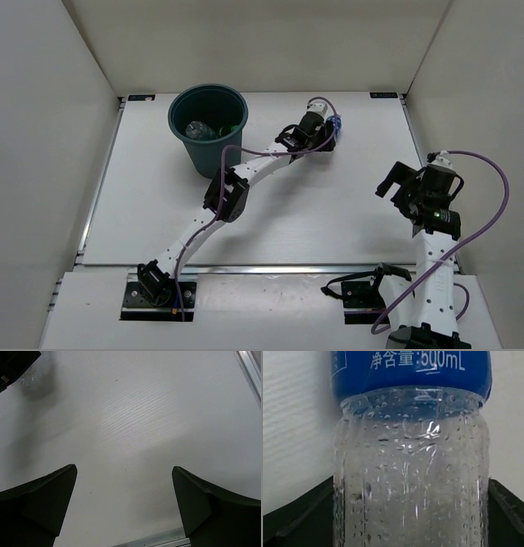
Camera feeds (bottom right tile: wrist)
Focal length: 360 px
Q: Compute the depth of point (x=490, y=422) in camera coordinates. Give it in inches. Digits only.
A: 7.4
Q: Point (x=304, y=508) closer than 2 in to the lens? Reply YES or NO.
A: NO
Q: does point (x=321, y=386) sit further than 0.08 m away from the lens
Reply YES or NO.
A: YES
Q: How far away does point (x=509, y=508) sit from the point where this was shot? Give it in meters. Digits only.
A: 0.103
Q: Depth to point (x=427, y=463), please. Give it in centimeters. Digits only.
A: 11.5
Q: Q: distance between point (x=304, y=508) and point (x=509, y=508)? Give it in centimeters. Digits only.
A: 6.1
